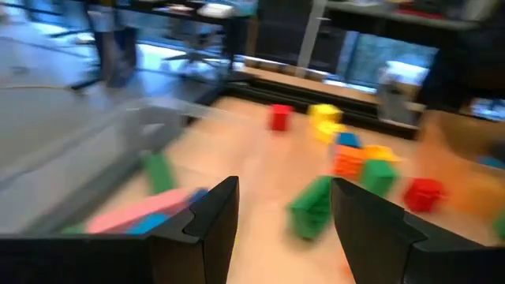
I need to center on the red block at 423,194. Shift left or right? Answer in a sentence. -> To line up with the red block at 423,194, the gripper must shift right.
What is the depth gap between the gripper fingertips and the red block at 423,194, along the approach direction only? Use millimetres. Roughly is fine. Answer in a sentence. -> Moving straight along its axis, the tool tip reaches the level of the red block at 423,194 after 141 millimeters.
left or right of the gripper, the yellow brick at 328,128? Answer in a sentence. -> For alignment with the yellow brick at 328,128, the direction of travel is right.
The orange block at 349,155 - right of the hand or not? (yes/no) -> Yes.
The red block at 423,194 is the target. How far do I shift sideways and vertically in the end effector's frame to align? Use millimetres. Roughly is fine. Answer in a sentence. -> In the end effector's frame, pointing the fingers straight at the red block at 423,194 calls for a shift of 170 millimeters right and 87 millimeters down.
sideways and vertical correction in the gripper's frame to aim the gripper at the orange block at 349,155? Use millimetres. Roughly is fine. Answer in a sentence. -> In the tool frame, pointing the fingers straight at the orange block at 349,155 calls for a shift of 104 millimeters right and 62 millimeters down.
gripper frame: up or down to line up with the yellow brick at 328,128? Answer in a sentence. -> In the gripper's own frame, pointing straight at the yellow brick at 328,128 requires the gripper to move down.
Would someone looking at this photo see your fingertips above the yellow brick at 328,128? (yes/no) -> No.
